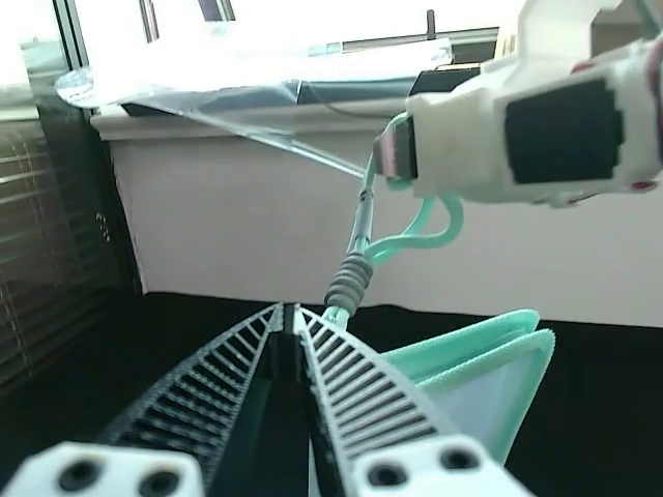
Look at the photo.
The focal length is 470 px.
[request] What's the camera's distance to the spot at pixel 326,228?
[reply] 65.3 cm
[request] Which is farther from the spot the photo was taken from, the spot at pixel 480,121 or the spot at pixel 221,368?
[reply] The spot at pixel 480,121
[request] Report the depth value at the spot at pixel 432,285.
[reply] 64.5 cm
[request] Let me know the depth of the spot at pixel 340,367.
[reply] 10.6 cm
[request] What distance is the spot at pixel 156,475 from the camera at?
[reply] 7.1 cm
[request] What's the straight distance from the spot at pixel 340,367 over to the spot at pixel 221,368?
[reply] 2.7 cm
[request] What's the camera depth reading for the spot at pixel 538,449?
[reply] 45.2 cm
